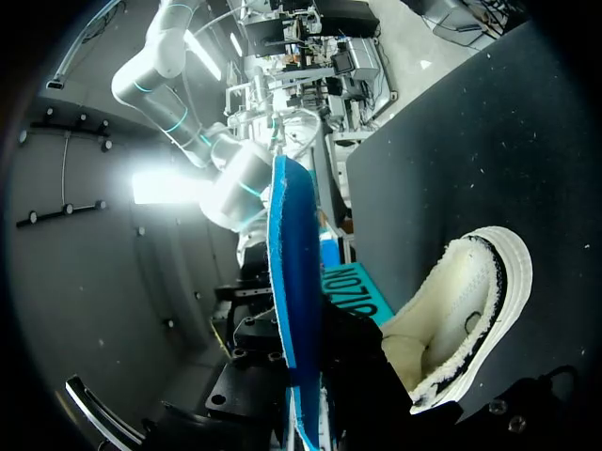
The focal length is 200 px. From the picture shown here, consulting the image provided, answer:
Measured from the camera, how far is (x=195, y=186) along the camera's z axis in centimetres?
252.0

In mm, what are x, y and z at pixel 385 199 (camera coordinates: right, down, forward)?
(149, -58, 352)

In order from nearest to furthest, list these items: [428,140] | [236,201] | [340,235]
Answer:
[428,140]
[236,201]
[340,235]

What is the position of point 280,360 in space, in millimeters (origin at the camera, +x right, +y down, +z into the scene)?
(-11, 54, 70)

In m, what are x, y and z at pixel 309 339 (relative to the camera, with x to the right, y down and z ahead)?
(0.001, 0.043, 0.070)

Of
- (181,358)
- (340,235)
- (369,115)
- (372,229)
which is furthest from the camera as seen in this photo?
(181,358)

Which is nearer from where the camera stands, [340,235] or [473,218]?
[473,218]

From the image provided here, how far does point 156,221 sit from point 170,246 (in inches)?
20.31

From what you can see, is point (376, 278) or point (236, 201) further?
point (376, 278)

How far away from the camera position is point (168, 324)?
2416 mm

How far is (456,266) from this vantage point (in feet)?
0.389

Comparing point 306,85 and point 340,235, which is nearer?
point 340,235

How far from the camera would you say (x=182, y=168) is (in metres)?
2.857

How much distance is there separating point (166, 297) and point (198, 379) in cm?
155.6

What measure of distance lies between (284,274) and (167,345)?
3.672m

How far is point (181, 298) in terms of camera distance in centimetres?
283.7

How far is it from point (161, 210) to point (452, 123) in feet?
11.251

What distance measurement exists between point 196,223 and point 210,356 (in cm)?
259.3

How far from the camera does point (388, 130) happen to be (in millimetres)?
277

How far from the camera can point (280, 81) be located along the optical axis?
1541mm

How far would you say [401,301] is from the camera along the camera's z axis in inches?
12.51

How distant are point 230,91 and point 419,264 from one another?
2205 millimetres

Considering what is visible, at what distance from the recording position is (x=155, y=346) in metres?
1.996
